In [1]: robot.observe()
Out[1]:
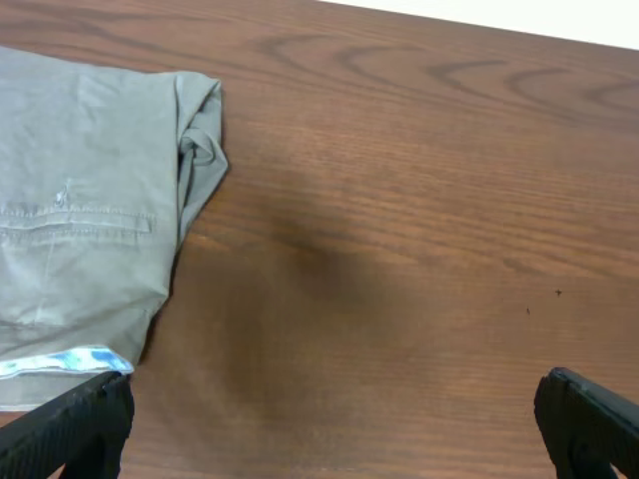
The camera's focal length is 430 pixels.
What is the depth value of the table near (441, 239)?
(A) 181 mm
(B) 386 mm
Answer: (B)
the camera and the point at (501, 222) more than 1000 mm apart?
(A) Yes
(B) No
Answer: (B)
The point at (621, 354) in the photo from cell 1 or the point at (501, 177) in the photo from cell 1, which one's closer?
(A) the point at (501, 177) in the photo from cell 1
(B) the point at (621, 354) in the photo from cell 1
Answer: (B)
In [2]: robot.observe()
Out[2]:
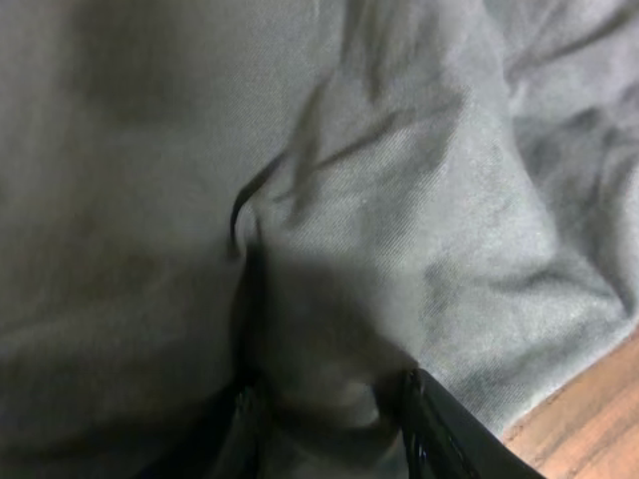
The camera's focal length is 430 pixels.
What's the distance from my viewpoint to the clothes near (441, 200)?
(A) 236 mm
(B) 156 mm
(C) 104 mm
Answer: (C)
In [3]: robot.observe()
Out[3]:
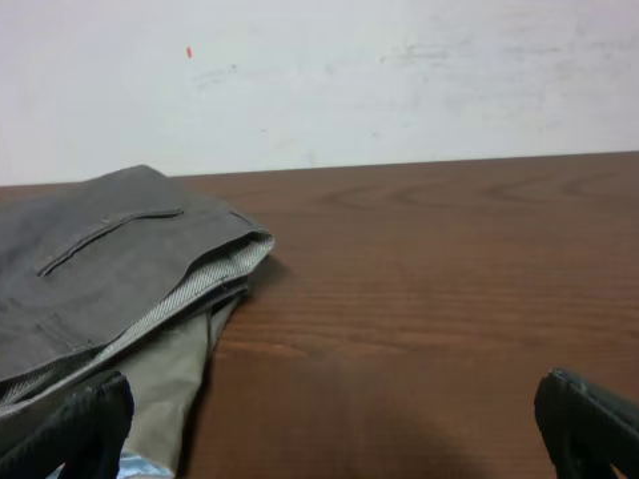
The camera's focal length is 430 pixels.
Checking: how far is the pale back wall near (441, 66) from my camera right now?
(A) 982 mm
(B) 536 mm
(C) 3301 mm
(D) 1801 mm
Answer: (B)
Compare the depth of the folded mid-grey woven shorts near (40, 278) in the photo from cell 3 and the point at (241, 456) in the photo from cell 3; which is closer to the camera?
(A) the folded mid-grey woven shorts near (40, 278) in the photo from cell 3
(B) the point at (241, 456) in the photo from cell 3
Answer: (B)
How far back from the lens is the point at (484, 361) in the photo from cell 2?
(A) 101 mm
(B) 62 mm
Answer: (A)
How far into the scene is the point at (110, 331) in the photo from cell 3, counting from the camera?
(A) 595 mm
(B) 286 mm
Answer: (B)
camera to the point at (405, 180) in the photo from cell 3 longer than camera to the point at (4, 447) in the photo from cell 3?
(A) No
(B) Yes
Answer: (B)
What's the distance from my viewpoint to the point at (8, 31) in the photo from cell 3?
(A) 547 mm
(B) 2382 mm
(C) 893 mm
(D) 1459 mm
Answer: (A)
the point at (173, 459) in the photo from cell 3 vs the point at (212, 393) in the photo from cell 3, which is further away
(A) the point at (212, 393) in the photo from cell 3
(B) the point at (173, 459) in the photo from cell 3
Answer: (A)
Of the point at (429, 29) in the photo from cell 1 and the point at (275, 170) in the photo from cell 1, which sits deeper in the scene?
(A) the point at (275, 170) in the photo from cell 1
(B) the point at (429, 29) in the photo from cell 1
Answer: (B)
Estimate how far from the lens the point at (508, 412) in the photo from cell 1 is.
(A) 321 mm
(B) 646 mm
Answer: (A)
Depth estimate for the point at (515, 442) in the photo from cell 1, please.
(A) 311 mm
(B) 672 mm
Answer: (A)
